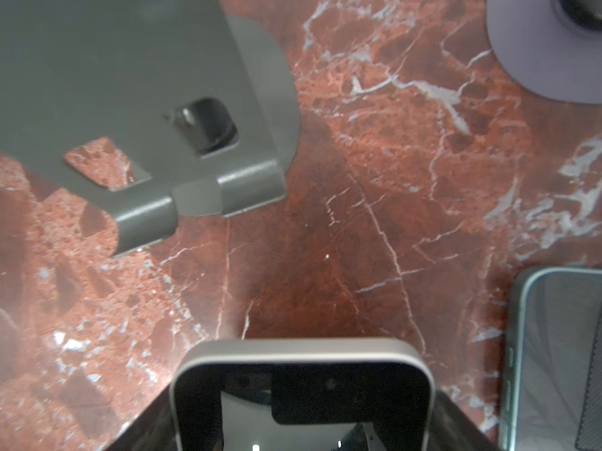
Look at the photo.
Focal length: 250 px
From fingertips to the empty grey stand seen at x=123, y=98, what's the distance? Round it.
The gap is 9 cm.
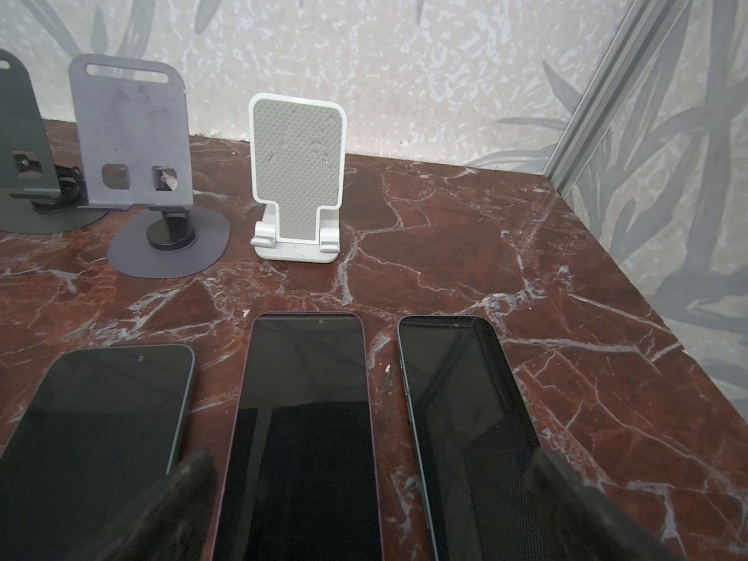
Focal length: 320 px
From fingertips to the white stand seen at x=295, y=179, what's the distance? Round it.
The gap is 19 cm.
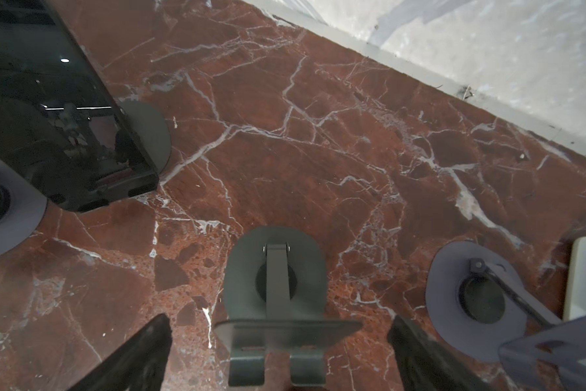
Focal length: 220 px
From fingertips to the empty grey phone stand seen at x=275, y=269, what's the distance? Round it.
The gap is 6 cm.
